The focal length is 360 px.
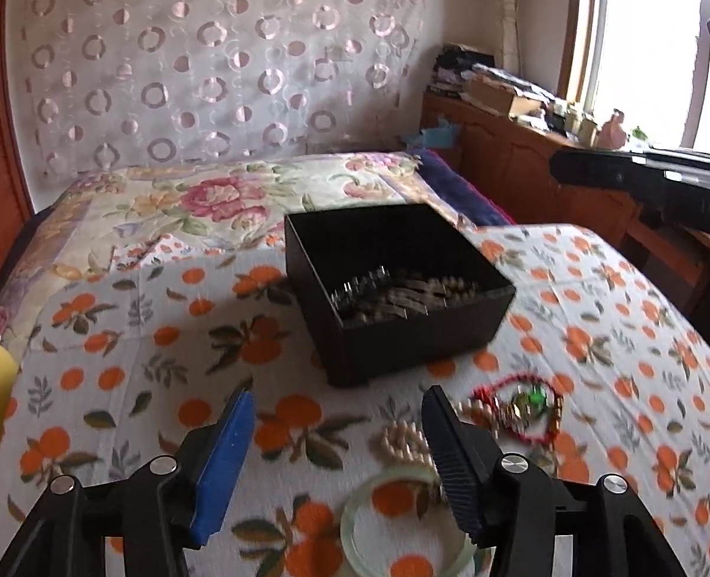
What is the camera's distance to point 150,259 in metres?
0.711

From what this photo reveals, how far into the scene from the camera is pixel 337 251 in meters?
0.303

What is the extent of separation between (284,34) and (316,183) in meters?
1.138

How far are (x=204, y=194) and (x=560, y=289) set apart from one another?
103.1 centimetres

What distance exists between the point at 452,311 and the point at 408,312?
1.27 inches

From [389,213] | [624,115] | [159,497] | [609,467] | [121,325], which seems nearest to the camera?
[159,497]

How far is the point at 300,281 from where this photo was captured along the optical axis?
10.12 inches

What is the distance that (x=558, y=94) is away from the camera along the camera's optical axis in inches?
62.32

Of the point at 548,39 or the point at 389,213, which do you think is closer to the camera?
the point at 389,213

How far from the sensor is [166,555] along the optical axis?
4.3 centimetres

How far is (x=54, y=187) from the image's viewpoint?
149.3cm

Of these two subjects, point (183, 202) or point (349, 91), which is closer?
point (183, 202)

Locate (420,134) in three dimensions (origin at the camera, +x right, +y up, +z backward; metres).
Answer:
(0.352, 0.817, -1.788)

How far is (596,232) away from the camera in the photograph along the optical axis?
1214mm

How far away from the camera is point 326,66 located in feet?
5.808

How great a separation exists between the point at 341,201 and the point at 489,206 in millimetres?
497

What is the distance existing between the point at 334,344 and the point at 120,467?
5.76 inches

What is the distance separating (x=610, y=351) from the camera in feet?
0.877

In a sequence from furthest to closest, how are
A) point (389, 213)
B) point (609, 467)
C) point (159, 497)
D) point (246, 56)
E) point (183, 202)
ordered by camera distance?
point (246, 56), point (183, 202), point (389, 213), point (609, 467), point (159, 497)

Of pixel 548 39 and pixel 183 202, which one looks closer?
pixel 183 202

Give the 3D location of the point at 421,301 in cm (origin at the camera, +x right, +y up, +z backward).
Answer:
(4.7, -0.9, -25.5)

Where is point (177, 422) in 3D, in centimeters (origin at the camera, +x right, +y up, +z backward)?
(-10.5, -7.9, -18.6)

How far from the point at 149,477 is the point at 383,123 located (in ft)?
7.497
